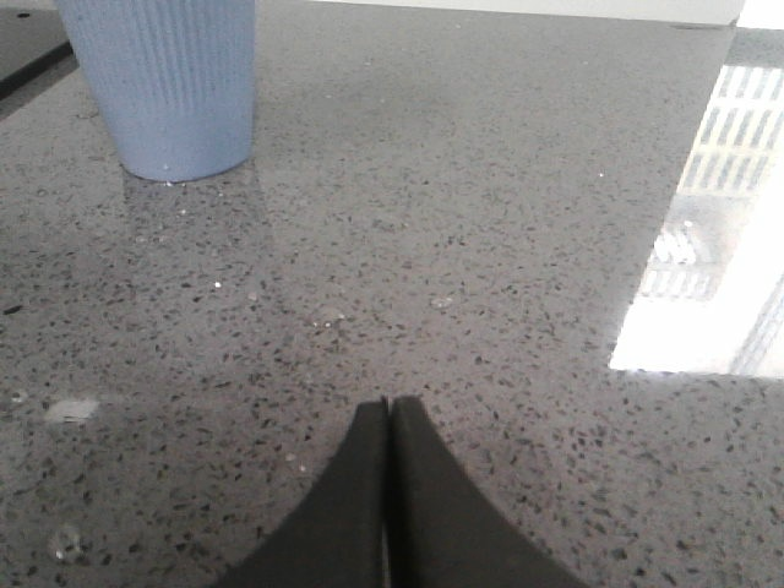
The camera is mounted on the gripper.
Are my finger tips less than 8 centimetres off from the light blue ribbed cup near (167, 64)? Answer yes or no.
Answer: No
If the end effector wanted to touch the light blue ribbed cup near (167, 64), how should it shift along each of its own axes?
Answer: 8.5 centimetres to the left, 6.7 centimetres up, 13.7 centimetres forward
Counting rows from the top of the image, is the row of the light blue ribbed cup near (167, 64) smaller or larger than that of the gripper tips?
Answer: Smaller
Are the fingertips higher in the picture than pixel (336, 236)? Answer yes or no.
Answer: No
